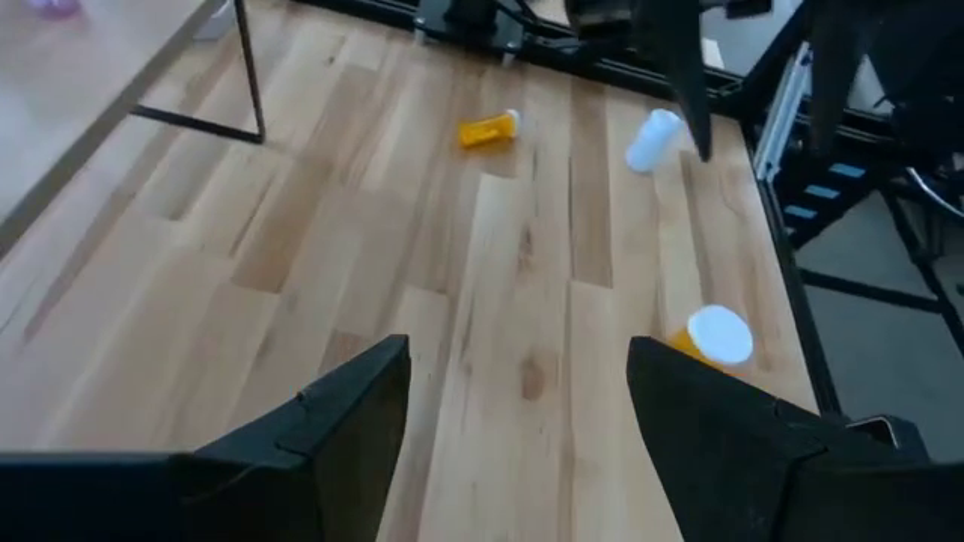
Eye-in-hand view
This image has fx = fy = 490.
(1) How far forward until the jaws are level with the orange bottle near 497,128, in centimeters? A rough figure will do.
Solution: 42 cm
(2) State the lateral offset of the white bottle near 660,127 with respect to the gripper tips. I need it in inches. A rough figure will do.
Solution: 6 in right
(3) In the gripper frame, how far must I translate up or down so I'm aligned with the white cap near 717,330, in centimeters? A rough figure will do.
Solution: 10 cm down
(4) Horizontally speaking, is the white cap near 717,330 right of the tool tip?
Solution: yes
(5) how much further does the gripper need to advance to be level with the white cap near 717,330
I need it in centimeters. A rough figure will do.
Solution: 22 cm
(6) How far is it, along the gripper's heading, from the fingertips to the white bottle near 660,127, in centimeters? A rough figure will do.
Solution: 42 cm
